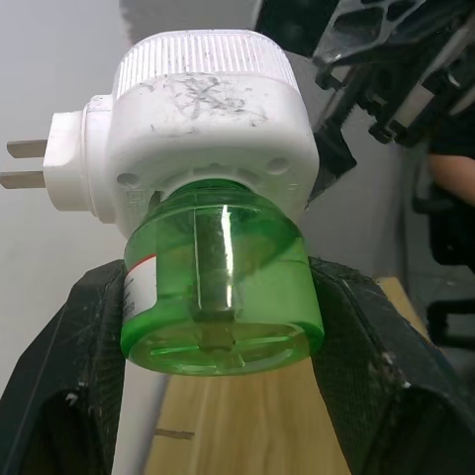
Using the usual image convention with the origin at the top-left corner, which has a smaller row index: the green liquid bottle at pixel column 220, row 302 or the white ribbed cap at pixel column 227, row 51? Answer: the white ribbed cap
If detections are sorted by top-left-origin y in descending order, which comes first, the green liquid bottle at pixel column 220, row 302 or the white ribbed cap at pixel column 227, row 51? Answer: the green liquid bottle
